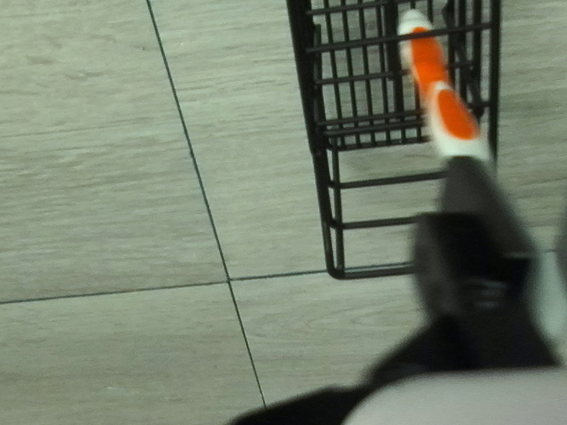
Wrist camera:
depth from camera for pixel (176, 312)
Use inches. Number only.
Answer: 17.1
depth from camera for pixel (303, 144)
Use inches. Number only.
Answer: 14.1
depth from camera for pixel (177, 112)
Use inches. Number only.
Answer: 13.7
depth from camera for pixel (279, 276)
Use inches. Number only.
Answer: 16.3
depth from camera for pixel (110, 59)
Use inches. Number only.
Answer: 13.1
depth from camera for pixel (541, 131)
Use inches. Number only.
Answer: 13.7
